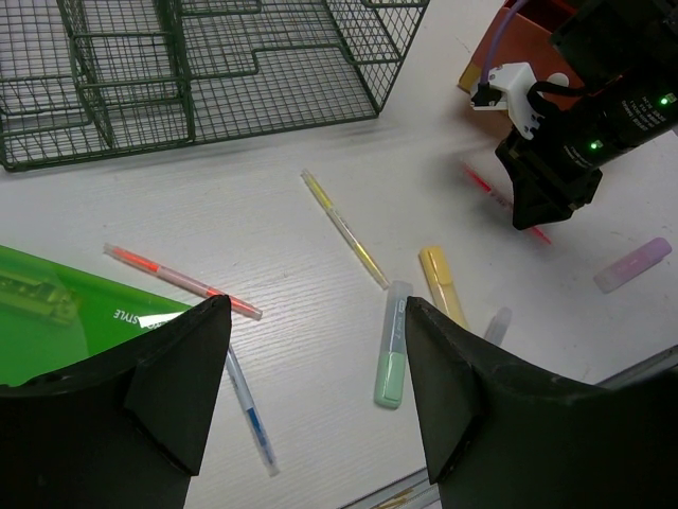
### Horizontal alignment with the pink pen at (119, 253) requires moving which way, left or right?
Left

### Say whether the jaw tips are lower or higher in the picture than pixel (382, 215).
Lower

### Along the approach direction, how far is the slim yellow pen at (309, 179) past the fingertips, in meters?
0.267 meters

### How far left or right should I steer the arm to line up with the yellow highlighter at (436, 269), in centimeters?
Right 11.1 centimeters

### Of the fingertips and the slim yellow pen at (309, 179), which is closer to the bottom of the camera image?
The fingertips

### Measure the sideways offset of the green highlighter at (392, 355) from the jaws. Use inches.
Right 2.4 inches

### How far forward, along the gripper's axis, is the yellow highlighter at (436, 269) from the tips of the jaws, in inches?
7.0 inches

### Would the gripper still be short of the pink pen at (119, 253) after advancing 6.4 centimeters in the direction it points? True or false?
True

